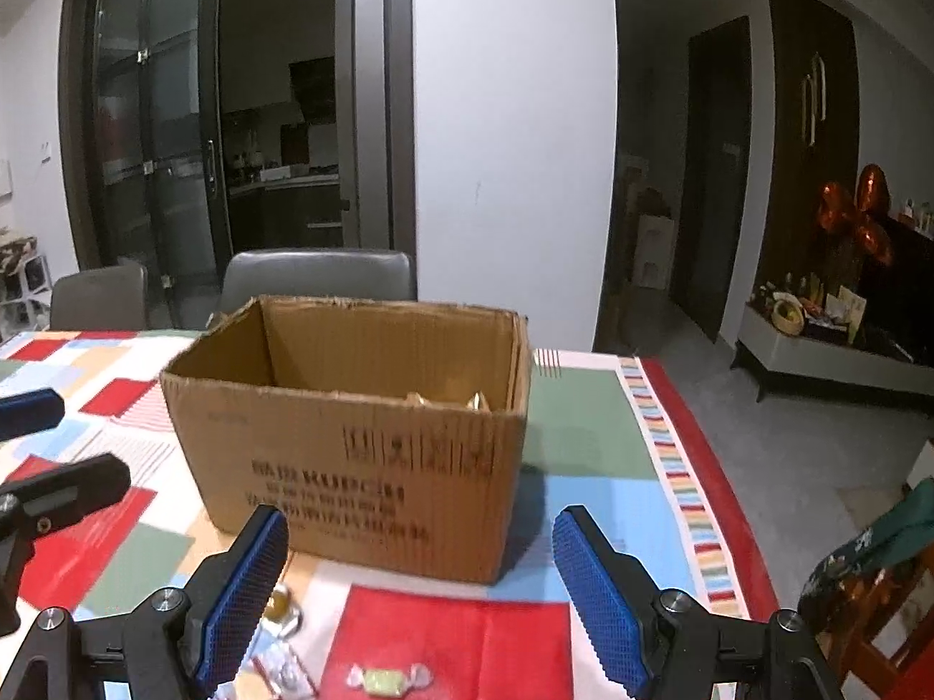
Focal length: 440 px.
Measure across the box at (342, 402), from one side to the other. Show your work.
Real size ≈ 20.3 cm
Edge pixels: (326, 557), (353, 300)
Size in the image = √((353 - 326)² + (557 - 300)²) = 258 px
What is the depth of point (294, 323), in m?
0.373
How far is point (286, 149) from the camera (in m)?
3.324
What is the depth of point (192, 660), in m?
0.060
